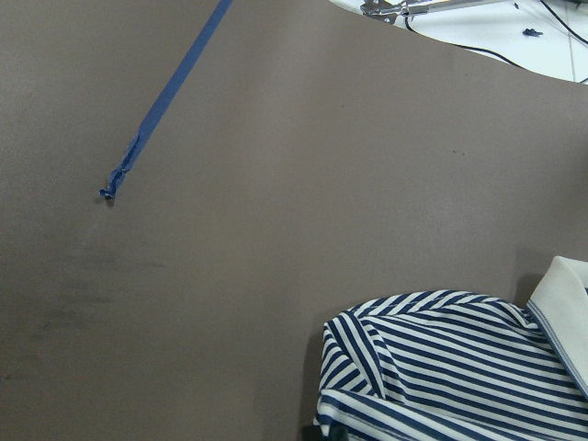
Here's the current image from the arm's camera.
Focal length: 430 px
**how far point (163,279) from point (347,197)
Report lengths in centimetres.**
12.8 cm.

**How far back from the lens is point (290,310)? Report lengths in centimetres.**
24.2 cm.

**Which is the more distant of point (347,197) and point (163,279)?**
Point (347,197).

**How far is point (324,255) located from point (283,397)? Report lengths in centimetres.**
8.5 cm.

